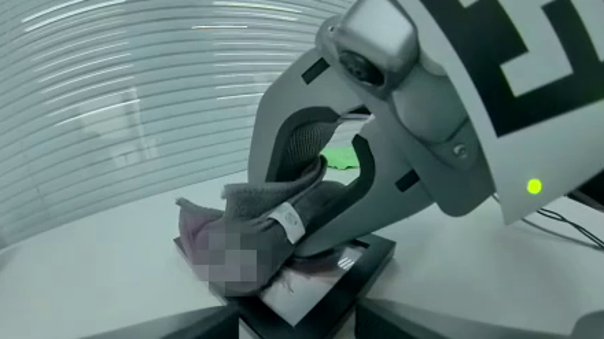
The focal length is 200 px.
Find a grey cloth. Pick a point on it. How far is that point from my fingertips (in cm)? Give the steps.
Where the fingertips would meet: pixel (307, 292), depth ≈ 11.0 cm
Grey cloth: pixel (236, 246), depth ≈ 11.4 cm
Forward = object depth − fingertip depth = 11.4 − 11.0 = 0.4 cm
Right of the fingertips ≈ -4.1 cm
Down from the fingertips ≈ -2.6 cm
Straight-line distance = √(forward² + right² + down²) = √(0.4² + (-4.1)² + (-2.6)²) = 4.9 cm
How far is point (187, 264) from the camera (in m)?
0.166
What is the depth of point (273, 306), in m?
0.113
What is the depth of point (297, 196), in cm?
13.9
